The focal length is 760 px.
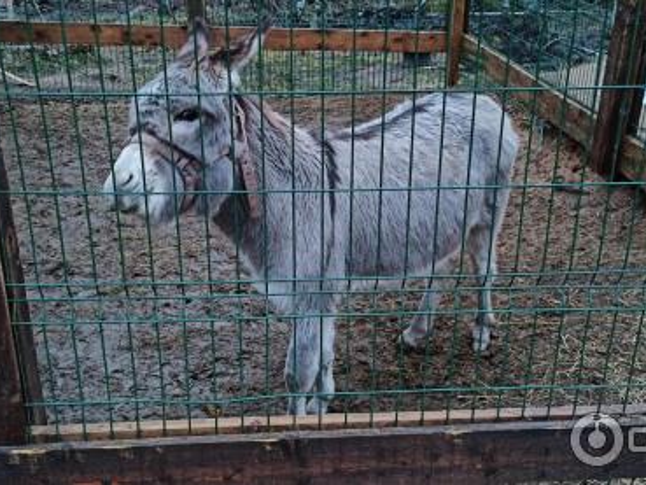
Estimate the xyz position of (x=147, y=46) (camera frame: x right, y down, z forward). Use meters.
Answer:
(-1.79, -2.00, 7.72)

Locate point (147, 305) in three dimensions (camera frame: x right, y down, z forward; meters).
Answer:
(-1.07, 0.39, 4.63)

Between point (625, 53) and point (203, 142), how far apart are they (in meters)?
4.17

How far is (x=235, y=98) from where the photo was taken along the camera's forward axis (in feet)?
9.25

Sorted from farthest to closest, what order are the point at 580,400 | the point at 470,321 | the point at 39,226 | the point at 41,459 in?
1. the point at 39,226
2. the point at 470,321
3. the point at 580,400
4. the point at 41,459

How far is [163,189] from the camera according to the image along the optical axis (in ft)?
8.59

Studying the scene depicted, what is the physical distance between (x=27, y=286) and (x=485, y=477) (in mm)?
1616

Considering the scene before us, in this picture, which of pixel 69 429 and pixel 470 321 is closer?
pixel 69 429

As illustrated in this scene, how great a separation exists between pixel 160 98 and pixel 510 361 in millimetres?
2424

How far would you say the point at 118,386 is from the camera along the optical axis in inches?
151

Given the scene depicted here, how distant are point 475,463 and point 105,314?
269 cm

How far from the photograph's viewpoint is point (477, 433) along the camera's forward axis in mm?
2522

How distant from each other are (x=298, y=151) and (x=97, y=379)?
1690 millimetres

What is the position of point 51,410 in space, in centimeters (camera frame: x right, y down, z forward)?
(-134, 83, 373)

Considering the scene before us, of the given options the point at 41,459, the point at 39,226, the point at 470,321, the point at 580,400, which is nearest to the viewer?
the point at 41,459

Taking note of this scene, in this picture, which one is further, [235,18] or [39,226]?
[235,18]

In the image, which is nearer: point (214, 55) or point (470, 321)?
point (214, 55)

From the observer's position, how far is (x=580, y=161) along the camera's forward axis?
6.70 meters

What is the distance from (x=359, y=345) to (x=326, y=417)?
5.42 ft

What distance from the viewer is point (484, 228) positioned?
160 inches

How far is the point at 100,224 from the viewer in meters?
5.65

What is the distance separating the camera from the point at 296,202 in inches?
122

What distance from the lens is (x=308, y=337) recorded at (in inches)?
126
